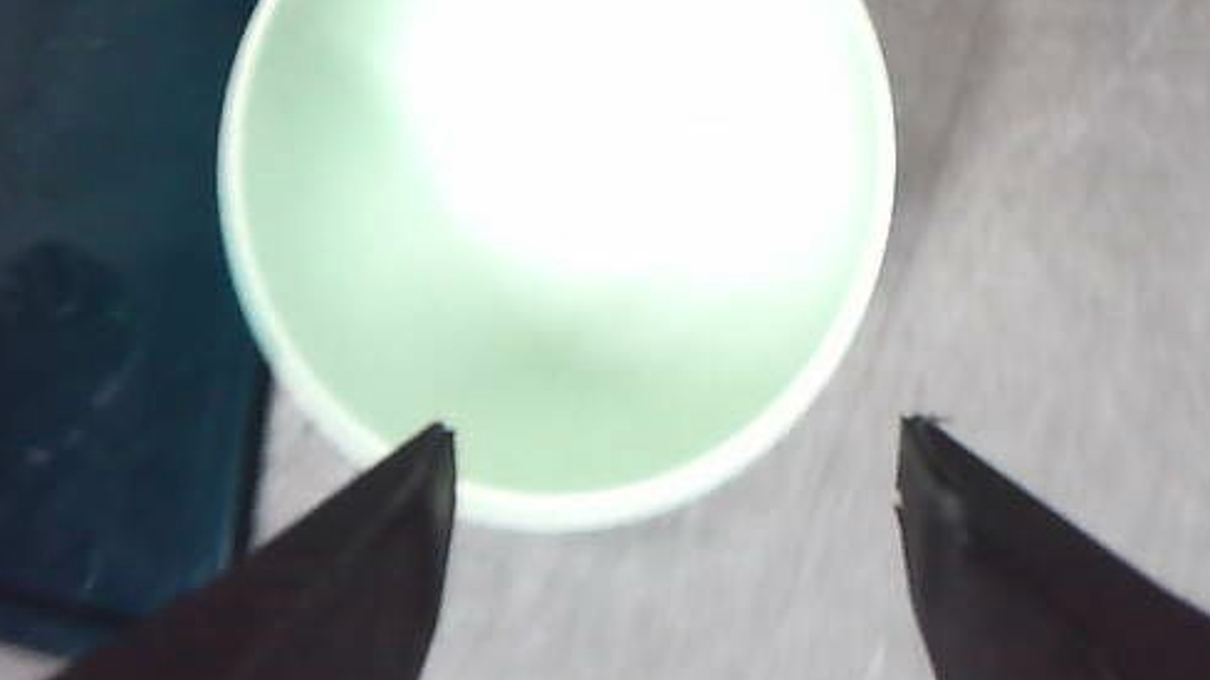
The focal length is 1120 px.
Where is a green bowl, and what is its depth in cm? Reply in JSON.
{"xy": [560, 107], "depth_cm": 27.6}
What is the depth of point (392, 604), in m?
0.10
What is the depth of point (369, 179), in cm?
26.4
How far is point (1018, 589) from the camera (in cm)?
8.9
